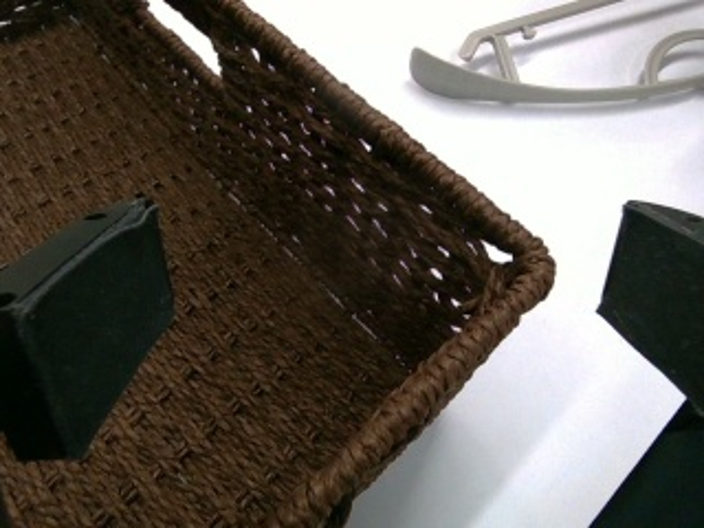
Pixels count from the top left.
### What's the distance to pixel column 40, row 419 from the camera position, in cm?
6.5 centimeters

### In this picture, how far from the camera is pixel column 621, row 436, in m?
0.212 meters

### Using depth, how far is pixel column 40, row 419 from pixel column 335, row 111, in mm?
113 millimeters

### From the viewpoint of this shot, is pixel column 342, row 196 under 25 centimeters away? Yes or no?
Yes

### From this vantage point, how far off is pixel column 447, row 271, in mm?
146 millimeters

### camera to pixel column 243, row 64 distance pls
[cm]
18.0 centimeters

